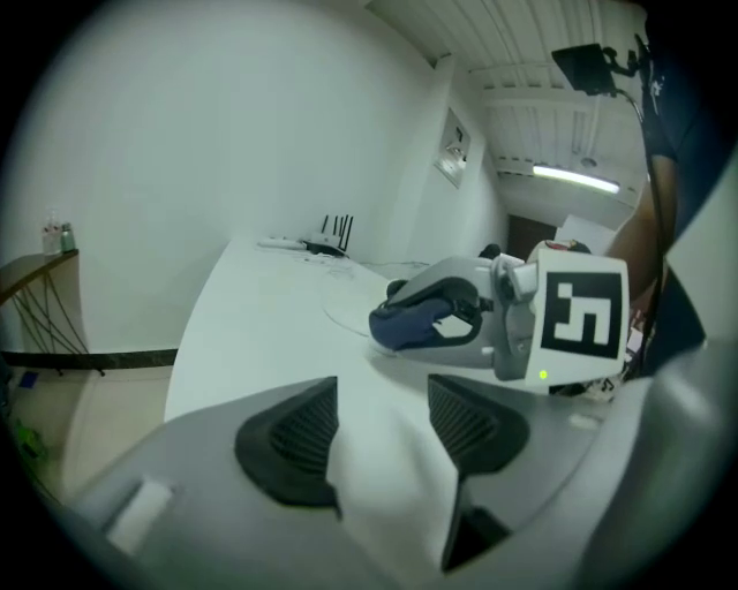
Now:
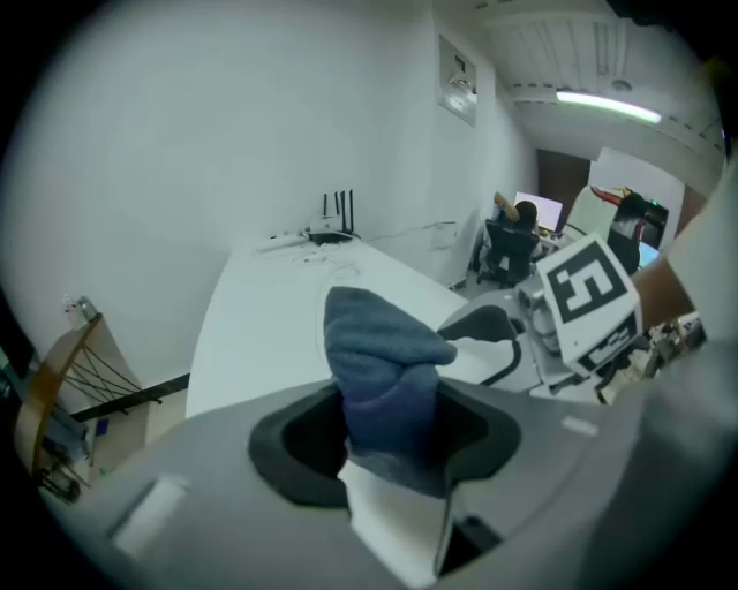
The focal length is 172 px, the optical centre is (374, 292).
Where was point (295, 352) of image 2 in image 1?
[304, 308]
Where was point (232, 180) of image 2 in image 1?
[254, 177]
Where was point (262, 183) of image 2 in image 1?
[278, 189]
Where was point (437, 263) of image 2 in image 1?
hidden
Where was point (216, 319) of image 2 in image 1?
[222, 277]
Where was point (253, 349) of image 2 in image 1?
[263, 300]
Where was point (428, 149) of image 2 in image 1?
[418, 199]
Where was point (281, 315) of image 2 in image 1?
[289, 286]
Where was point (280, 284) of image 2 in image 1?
[284, 269]
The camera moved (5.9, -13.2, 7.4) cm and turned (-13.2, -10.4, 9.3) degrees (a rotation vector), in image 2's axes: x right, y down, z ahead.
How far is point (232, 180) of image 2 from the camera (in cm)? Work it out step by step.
Same point in image 1: (254, 177)
Lens distortion: too large to triangulate
Depth by eye ≈ 57.2 cm
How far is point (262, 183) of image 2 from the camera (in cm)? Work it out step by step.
Same point in image 1: (278, 189)
Lens distortion: too large to triangulate
Depth by eye ≈ 66.4 cm
